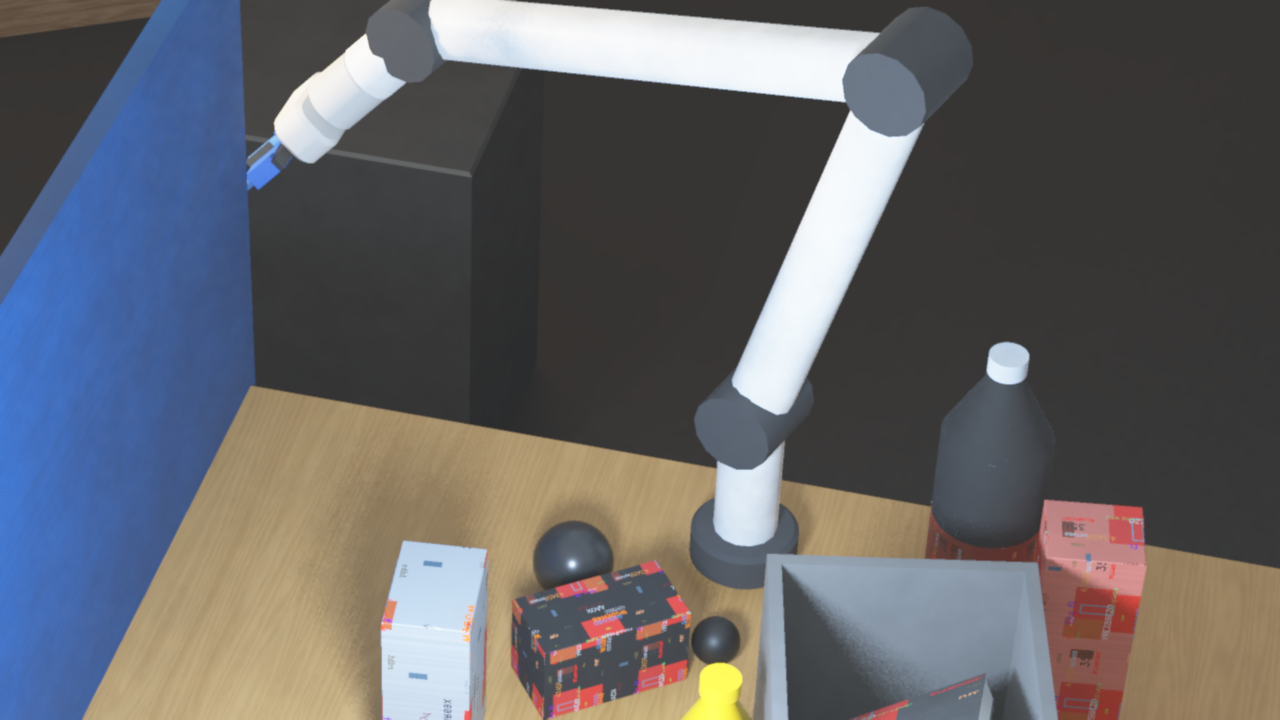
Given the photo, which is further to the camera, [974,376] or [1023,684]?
[974,376]

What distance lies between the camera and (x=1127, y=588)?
99.27 inches

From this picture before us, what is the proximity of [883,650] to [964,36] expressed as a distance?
18.28 inches

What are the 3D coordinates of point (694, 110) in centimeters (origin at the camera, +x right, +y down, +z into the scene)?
(7.8, -35.8, 485.1)

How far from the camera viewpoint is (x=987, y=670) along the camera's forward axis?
254.9cm

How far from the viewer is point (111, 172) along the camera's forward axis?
2.475 m

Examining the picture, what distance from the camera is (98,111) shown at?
2.470 m

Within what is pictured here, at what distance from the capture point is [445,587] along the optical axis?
251.9 centimetres

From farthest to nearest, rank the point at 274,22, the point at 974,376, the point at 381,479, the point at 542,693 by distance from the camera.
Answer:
1. the point at 974,376
2. the point at 274,22
3. the point at 381,479
4. the point at 542,693

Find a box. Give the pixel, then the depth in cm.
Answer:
(436, 634), 248.8 cm

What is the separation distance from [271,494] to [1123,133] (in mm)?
2278

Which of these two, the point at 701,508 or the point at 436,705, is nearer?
the point at 436,705

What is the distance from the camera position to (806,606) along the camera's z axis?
250.9 cm

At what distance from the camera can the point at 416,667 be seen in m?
2.511

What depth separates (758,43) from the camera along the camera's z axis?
8.239ft

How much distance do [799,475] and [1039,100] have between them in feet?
3.051

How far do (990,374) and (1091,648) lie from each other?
0.223 m

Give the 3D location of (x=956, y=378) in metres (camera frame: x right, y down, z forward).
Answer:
(0.412, 0.024, 4.398)
